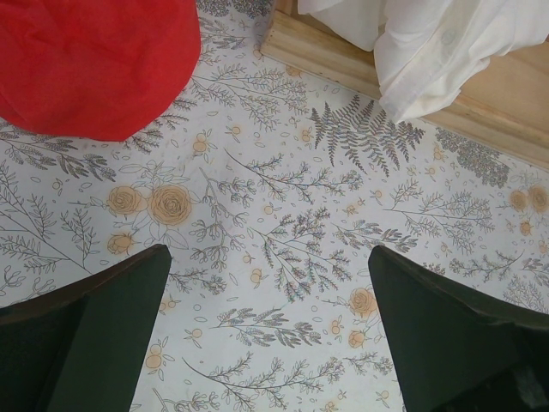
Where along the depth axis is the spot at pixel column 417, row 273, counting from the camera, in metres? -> Looks like 0.107 m.
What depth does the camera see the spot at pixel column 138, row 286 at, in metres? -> Maybe 0.117 m.
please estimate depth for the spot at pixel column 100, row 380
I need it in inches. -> The spot at pixel column 100, row 380 sits about 3.6 in away.
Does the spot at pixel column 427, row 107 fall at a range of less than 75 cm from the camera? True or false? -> true
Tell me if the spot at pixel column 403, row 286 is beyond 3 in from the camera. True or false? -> true
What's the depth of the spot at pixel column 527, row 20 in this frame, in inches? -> The camera is 14.0 in from the spot at pixel column 527, row 20.
